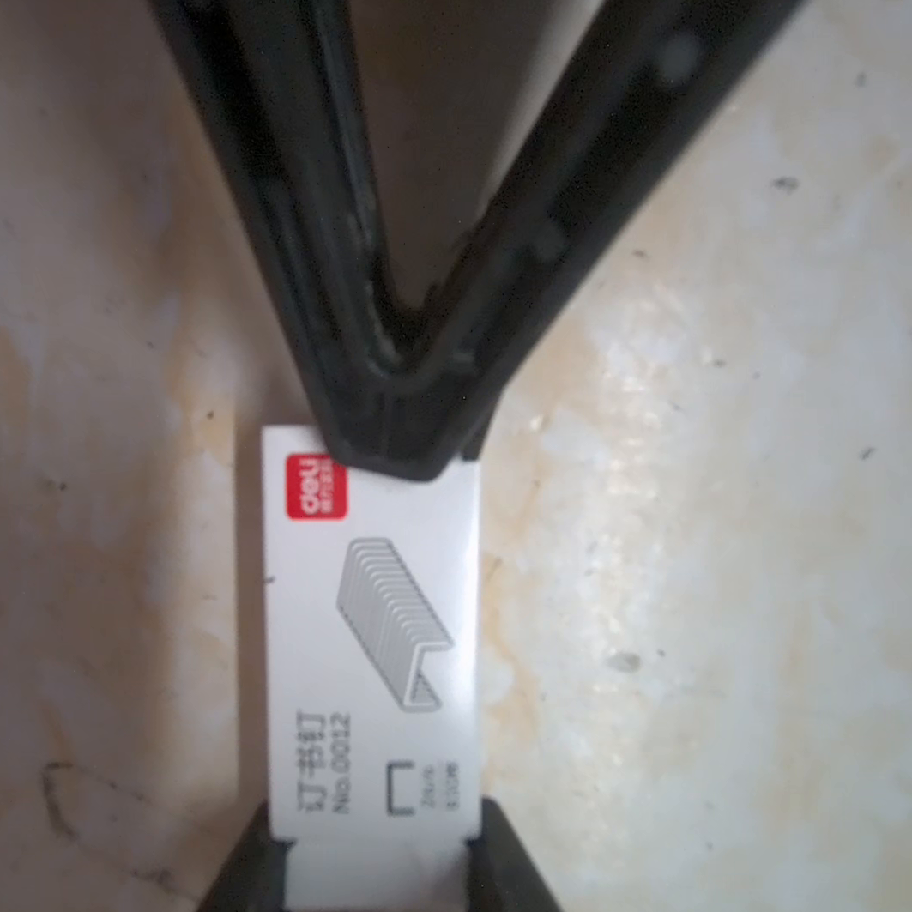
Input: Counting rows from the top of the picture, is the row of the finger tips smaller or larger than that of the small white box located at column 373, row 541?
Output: larger
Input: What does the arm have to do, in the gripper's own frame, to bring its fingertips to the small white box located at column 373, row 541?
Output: right: 0.1 centimetres / up: 4.8 centimetres / forward: 0.7 centimetres
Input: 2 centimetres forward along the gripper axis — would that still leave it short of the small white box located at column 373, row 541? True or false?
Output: false
